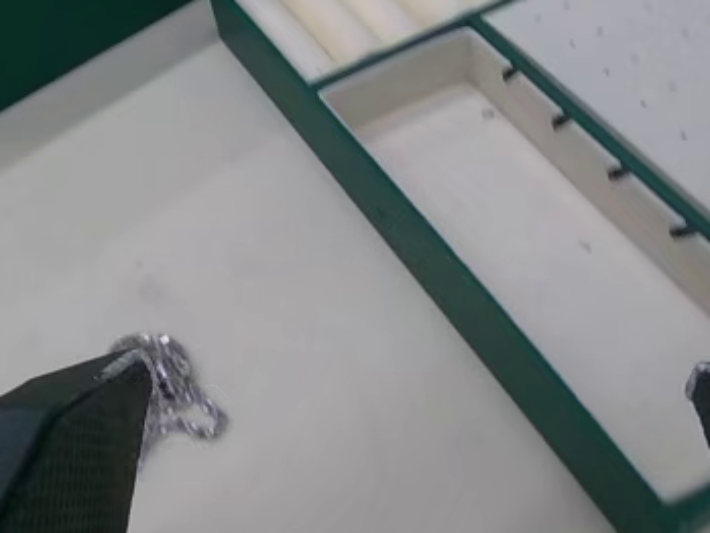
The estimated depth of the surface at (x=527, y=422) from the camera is 18 centimeters.
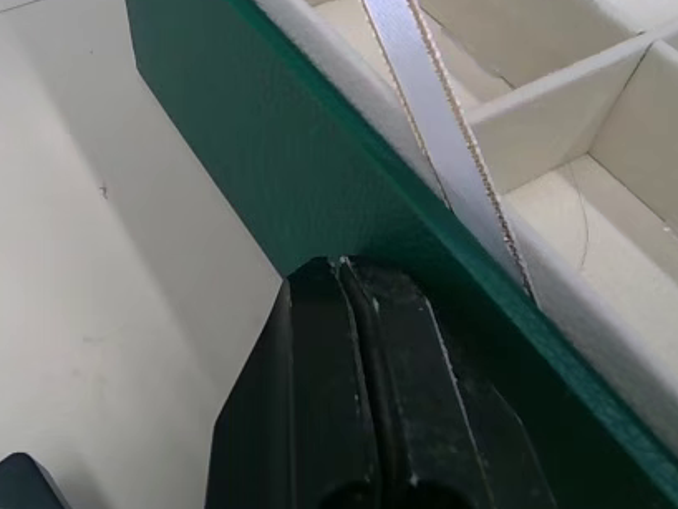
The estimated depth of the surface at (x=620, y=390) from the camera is 7 centimeters.
